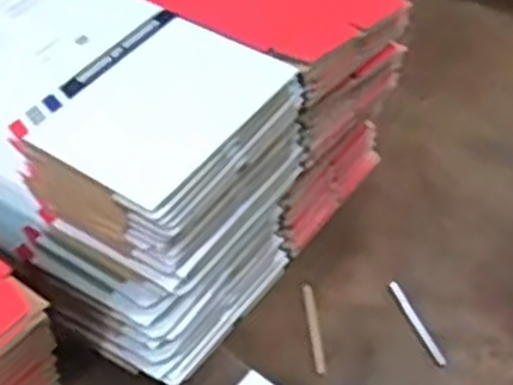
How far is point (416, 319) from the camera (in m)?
0.746
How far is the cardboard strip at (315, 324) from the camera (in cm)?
74.5
